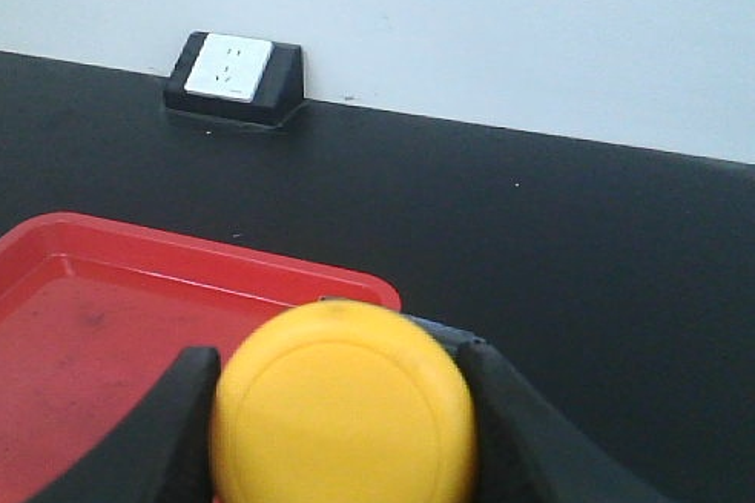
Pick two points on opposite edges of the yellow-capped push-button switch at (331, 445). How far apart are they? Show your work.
True size ≈ 3.7 cm
Endpoints: (211, 445), (474, 445)
Size in pixels = 474 - 211 = 263 px
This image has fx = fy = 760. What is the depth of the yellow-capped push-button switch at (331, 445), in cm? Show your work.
Depth = focal length · true size / size in pixels = 760 · 3.7 / 263 = 10.7 cm
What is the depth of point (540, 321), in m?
0.581
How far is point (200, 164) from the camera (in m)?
0.791
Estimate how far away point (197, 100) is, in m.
0.884
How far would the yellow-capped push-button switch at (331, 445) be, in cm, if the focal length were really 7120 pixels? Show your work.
Depth = focal length · true size / size in pixels = 7120 · 3.7 / 263 = 100.2 cm
